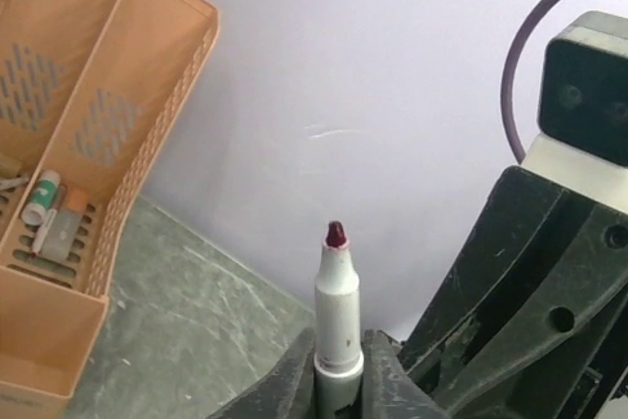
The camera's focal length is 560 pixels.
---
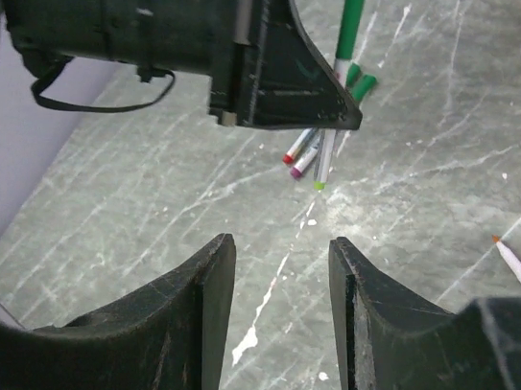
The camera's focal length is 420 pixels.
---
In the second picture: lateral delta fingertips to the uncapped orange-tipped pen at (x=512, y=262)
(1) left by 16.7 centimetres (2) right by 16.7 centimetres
(2)
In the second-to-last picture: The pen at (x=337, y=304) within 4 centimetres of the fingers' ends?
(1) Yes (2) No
(2)
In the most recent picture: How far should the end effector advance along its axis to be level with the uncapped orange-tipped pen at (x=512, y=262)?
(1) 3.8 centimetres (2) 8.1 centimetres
(2)
